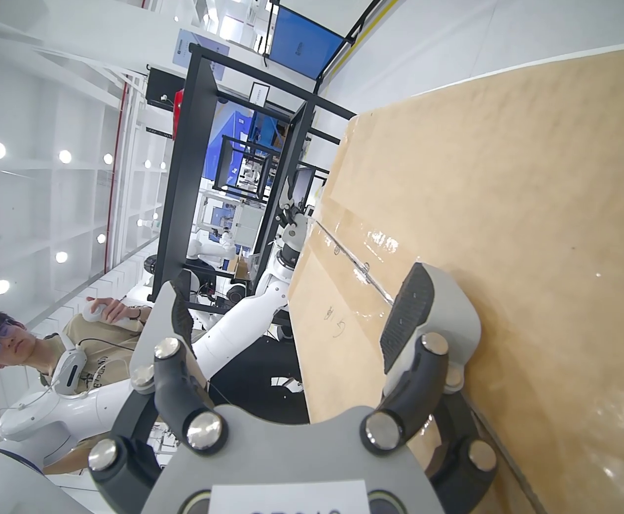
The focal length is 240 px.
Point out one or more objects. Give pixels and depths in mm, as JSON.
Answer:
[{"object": "cardboard", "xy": [491, 193], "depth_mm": 94}]

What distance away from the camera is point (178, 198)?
0.745m

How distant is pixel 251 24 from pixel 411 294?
5427 mm

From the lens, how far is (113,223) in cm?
473.1

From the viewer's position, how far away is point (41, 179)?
3.080 meters

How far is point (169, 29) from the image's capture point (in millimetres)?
2953

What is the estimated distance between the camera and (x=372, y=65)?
87.36 inches

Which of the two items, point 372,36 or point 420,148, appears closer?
point 420,148

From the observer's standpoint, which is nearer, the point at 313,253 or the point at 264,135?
the point at 313,253

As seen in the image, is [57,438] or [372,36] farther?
[372,36]

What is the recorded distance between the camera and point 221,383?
0.799m

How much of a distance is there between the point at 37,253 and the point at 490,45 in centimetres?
552.8

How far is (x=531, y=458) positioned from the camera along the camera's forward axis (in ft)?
0.209

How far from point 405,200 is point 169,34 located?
4.555 m

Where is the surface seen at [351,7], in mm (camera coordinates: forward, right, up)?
(2465, 438, 2726)

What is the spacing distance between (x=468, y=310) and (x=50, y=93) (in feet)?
16.827

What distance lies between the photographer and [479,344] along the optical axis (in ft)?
0.286

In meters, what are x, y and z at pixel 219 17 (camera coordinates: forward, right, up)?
(3.794, -1.586, 4.102)
